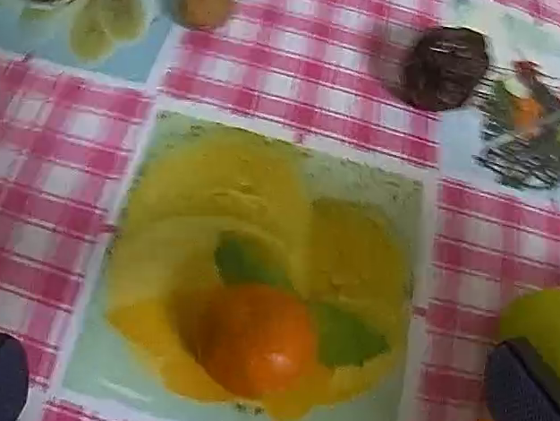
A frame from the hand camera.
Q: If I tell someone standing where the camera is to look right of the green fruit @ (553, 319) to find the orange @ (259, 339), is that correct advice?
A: no
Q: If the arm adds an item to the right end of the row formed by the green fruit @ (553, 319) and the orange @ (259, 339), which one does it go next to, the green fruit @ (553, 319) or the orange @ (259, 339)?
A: the green fruit
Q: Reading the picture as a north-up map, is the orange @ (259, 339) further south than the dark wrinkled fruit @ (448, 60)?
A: yes
